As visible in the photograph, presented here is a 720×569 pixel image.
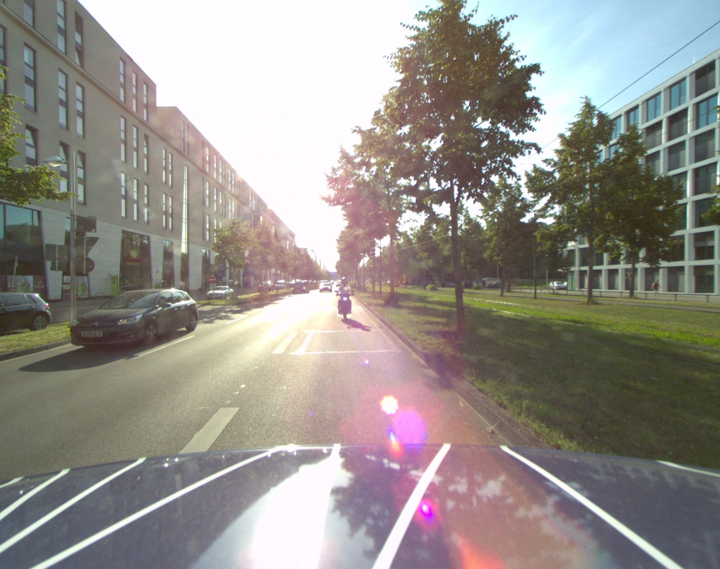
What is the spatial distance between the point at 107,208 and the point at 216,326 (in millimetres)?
25833

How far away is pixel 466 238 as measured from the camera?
3605cm

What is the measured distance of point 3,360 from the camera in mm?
6737

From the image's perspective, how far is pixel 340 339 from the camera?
369 inches

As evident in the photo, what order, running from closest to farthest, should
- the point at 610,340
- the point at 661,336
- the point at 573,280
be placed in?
the point at 610,340 → the point at 661,336 → the point at 573,280

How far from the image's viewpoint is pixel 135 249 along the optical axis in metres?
34.5

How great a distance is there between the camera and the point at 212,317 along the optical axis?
52.9 ft

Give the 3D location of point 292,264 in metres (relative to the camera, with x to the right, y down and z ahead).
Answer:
(-12.03, -3.50, 55.57)

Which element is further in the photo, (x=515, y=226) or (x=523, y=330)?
(x=515, y=226)

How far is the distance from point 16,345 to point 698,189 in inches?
2128

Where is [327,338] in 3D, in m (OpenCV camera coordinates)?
(-1.01, 1.59, 9.53)

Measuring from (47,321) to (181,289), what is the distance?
33718 mm

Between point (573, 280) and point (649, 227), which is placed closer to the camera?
point (649, 227)

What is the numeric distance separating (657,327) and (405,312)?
826cm

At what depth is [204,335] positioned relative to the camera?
1060 cm

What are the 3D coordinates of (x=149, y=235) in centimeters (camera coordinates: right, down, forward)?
(-2449, -560, 3583)

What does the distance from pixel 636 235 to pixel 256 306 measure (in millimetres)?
31865

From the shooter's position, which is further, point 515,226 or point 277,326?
point 515,226

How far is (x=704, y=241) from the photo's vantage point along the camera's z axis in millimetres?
36187

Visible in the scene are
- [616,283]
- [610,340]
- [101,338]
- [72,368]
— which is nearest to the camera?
[72,368]

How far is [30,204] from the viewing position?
8227 mm

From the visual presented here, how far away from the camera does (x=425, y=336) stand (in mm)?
8625

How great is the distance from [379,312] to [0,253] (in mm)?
25014
